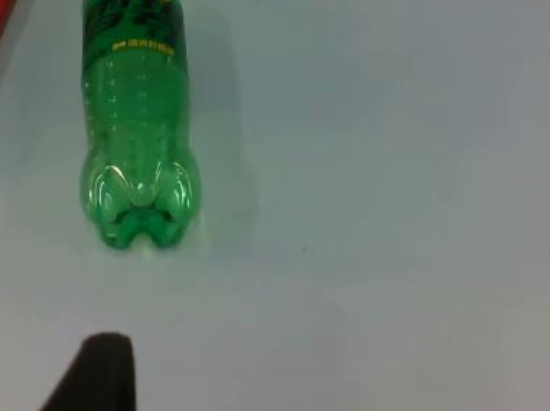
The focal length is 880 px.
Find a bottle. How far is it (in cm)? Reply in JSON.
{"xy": [140, 183], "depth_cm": 43.8}
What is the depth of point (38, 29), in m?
0.58
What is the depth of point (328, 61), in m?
0.55
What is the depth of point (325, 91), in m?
0.54
